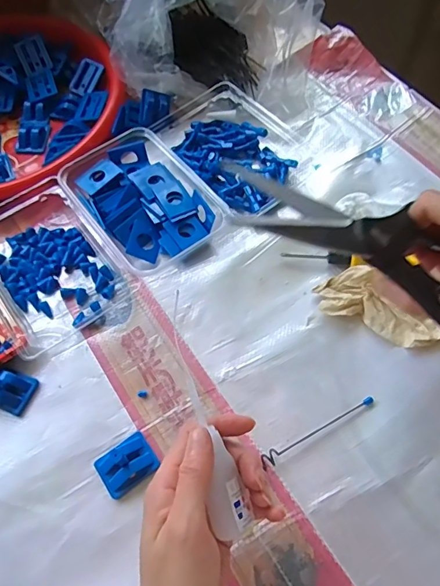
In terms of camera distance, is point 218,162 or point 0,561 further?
point 218,162

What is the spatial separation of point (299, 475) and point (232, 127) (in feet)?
1.22

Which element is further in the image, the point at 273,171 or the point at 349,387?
the point at 273,171

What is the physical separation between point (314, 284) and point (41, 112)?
39.3 centimetres

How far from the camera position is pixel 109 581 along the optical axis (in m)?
0.33

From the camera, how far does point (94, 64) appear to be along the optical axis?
58.1cm

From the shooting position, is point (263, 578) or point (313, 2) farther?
point (313, 2)

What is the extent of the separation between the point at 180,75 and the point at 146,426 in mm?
399

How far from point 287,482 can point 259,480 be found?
8.5cm

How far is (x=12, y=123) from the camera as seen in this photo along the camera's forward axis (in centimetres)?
56.8

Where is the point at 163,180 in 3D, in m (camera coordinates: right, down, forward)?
(-0.060, -0.120, 0.487)

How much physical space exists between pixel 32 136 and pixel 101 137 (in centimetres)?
9.2

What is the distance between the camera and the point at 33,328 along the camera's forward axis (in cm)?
43.3

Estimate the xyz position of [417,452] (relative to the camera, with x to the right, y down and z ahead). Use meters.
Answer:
(0.157, 0.127, 0.367)

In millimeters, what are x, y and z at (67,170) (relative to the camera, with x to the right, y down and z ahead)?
(-160, -128, 482)

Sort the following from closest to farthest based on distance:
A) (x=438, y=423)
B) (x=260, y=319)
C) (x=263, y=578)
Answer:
(x=263, y=578) < (x=438, y=423) < (x=260, y=319)

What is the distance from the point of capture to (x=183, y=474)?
0.891 ft

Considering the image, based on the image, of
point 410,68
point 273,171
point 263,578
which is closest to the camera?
point 263,578

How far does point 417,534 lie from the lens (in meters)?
0.34

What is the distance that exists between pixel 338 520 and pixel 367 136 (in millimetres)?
406

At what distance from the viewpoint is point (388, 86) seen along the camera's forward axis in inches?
22.22

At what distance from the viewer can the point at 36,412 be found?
397 millimetres

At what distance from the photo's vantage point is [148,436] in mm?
381
